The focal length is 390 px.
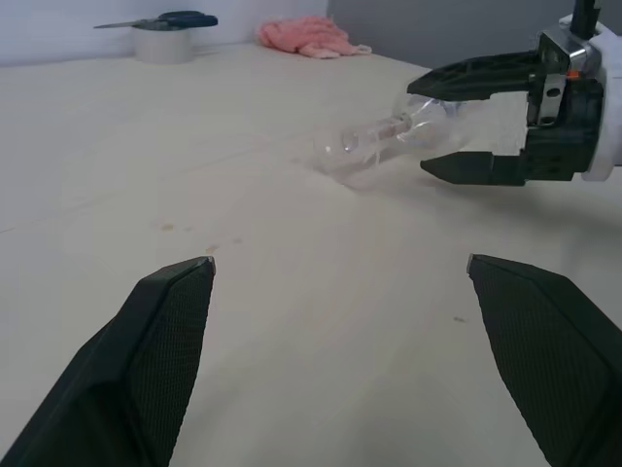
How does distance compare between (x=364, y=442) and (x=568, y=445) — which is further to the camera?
(x=364, y=442)

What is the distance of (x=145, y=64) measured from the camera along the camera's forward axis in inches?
22.01

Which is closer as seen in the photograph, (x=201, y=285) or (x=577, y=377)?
(x=577, y=377)

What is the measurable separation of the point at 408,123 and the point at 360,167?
6.1 cm

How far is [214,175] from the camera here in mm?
302

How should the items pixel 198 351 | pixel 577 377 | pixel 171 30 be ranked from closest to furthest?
pixel 577 377, pixel 198 351, pixel 171 30

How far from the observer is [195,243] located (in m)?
0.235

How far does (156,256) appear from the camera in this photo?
22.3 centimetres

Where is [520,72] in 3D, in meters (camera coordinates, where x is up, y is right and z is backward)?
(0.093, 0.119, -0.212)

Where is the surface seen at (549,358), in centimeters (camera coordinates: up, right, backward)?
(-2.3, 4.4, -6.9)

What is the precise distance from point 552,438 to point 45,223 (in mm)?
277

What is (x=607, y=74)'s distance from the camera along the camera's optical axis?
0.195m

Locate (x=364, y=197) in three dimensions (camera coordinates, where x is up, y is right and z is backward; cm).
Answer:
(2.9, 4.1, -28.8)

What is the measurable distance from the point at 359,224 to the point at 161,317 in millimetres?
202

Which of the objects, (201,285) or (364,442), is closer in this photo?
(201,285)

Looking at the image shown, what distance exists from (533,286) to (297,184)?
231 millimetres

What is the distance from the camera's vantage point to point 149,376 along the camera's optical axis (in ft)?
0.207

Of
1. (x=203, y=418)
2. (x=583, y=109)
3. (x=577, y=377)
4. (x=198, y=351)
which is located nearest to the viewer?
(x=577, y=377)

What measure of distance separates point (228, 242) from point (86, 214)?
0.329ft

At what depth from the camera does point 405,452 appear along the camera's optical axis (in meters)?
0.133

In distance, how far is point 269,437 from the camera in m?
0.134

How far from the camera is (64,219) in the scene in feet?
0.804

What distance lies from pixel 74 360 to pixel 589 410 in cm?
8.4
